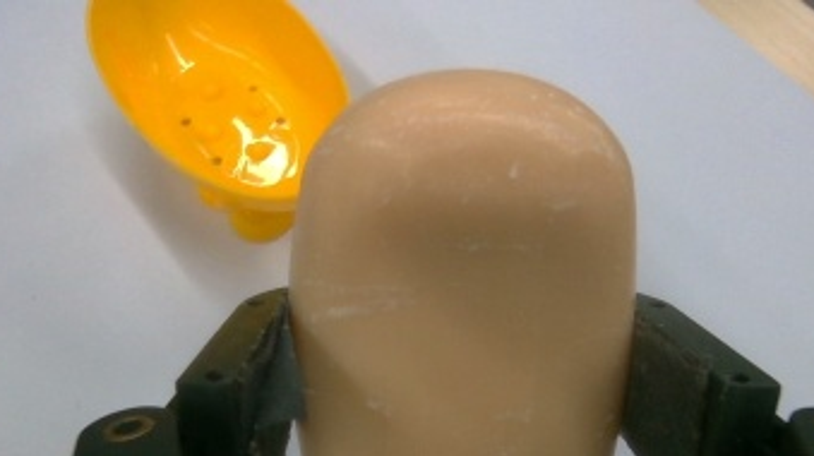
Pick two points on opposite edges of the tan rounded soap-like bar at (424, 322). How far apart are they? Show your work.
Actual size ~ 5.4 cm
Opposite edges: (294, 322), (630, 322)
Size in the image = 630 - 294 = 336 px
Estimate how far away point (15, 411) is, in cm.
19.4
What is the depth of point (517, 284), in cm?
7.6
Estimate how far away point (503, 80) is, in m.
0.076
